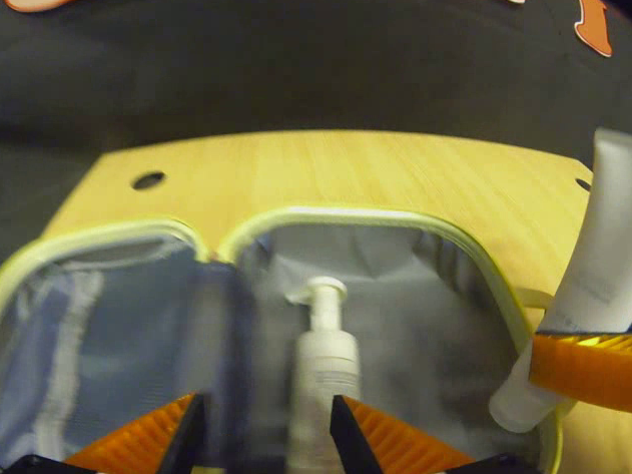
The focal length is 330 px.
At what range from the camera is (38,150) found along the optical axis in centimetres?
45.5

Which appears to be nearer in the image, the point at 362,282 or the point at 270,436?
the point at 270,436

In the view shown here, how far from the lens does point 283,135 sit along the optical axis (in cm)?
58.3

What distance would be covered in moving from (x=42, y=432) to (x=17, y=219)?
1.951 feet

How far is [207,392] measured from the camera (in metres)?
0.165

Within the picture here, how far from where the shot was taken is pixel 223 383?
0.571 feet

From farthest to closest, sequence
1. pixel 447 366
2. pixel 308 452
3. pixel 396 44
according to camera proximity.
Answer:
pixel 396 44
pixel 447 366
pixel 308 452

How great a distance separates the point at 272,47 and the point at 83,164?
477mm

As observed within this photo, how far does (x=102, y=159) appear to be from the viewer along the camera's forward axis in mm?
547

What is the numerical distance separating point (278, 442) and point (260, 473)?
0.098 ft

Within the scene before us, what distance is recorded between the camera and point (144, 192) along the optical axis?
46.5 cm

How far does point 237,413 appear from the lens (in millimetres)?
178

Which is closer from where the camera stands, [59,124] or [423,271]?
[423,271]

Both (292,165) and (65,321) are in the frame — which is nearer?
(65,321)

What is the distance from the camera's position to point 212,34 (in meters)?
0.373

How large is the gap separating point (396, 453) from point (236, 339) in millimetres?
156

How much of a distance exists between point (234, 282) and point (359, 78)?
0.435 m

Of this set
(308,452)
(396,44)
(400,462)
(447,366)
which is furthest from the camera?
(396,44)

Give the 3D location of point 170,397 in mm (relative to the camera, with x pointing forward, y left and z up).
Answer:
(186, 102, -130)

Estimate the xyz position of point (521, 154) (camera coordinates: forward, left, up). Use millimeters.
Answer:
(588, -462, 219)

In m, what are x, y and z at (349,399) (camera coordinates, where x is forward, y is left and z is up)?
(0.131, -0.018, -0.085)

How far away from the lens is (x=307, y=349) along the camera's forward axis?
0.711ft

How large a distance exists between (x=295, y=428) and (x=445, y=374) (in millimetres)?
132
